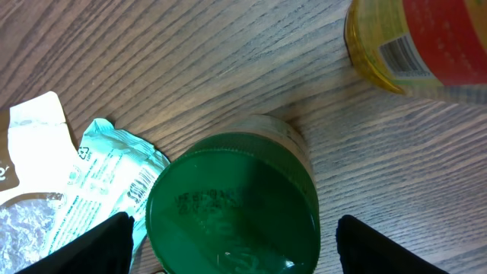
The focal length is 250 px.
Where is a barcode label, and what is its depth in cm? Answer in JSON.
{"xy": [406, 65], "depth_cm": 8.4}
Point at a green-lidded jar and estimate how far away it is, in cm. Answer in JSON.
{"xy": [232, 218], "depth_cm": 8.4}
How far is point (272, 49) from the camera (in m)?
0.152
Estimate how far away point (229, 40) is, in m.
0.156
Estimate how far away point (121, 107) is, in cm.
18.3
